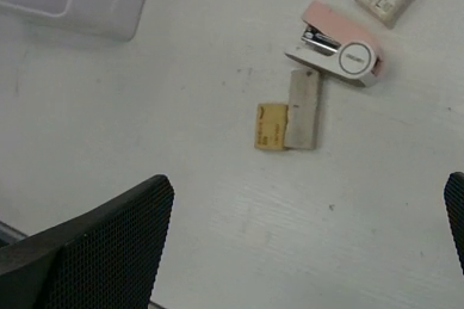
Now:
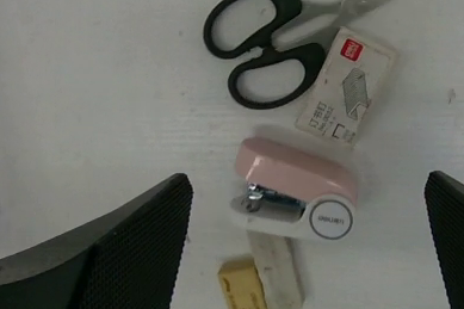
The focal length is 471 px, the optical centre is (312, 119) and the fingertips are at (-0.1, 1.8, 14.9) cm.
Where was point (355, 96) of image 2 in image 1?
out of view
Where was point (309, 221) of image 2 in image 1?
[338, 57]
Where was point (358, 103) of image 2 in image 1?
out of view
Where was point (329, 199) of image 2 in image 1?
[359, 43]
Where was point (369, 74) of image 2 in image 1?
out of view
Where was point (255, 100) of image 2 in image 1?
out of view
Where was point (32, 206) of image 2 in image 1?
[156, 36]
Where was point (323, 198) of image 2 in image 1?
[354, 41]
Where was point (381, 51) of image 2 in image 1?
out of view
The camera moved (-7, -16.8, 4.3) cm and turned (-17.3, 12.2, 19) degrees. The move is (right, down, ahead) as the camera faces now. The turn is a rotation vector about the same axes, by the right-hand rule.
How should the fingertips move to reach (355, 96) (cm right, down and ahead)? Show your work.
Match in image 1: out of view, so can't triangulate
Estimated depth ≈ 22.0 cm
Right of the camera = (x - centre x) × depth / focal length = (355 - 312) × 22.0 / 471 = 2.0 cm
Down from the camera = (y - centre y) × depth / focal length = (96 - 119) × 22.0 / 471 = -1.1 cm
From the fingertips = (right, down, depth) - fingertips = (2.0, -1.1, 22.0) - (-0.1, 1.8, 14.9) = (2.1, -2.9, 7.1) cm
Between the fingers? no
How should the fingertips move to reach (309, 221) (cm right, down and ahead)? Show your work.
Match in image 1: (338, 57)
Lens distortion: small
Without the rotation = (338, 57) rotated by (17.3, -12.2, -19) degrees = (186, -87)
Disparity in y = -87 - 221 = -308 px
Pixels from centre = -87 - 119 = -206 px
Depth = (focal length × move down - pixels from centre × move ahead) / disparity = (471 × (-16.8) - (-206) × 4.3) / (-308) = (-7912.8 - (-885.8)) / (-308) = -7027 / (-308) = 22.8 cm
Right of the camera = (x - centre x) × depth / focal length = (309 - 312) × 22.8 / 471 = -0.1 cm
Down from the camera = (y - centre y) × depth / focal length = (221 - 119) × 22.8 / 471 = 4.9 cm
From the fingertips = (right, down, depth) - fingertips = (-0.1, 4.9, 22.8) - (-0.1, 1.8, 14.9) = (0.0, 3.1, 7.9) cm
Between the fingers? no
